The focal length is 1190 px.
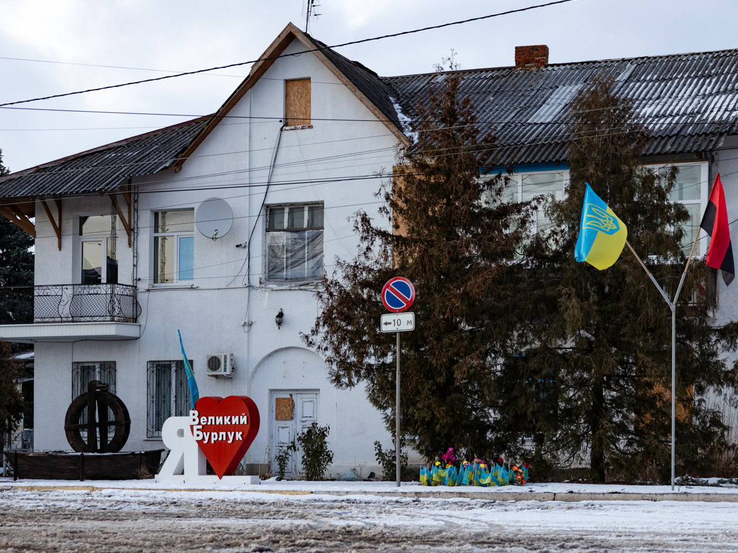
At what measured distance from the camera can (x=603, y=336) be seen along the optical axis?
1881 centimetres

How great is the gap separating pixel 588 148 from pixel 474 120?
194 cm

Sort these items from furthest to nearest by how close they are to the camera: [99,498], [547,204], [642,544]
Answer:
1. [547,204]
2. [99,498]
3. [642,544]

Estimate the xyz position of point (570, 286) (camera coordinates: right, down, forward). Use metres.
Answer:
(3.20, 0.16, 18.86)

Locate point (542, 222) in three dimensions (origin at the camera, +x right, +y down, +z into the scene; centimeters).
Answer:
(357, -111, 2449)

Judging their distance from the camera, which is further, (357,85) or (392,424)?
(357,85)

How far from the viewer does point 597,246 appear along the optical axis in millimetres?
17847

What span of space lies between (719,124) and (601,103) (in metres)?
4.58

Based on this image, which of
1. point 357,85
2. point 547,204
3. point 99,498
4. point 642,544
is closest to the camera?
point 642,544

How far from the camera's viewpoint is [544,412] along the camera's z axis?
1901cm

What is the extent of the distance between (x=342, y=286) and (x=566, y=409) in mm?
4313

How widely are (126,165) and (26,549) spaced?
1783 centimetres

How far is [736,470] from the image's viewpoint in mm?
21164

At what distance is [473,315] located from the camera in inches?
762

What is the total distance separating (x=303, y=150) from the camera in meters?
26.4

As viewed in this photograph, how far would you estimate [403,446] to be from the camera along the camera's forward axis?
21471 mm

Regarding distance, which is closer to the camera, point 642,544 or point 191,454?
point 642,544

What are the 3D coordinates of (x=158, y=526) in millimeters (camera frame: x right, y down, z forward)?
(-2276, 2699, 12820)

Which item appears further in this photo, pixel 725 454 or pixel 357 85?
pixel 357 85

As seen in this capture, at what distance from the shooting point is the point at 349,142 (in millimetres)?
26029

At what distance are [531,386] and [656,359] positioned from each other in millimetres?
2048

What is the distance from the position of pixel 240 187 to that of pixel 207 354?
385 centimetres

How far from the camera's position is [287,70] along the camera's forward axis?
26556mm
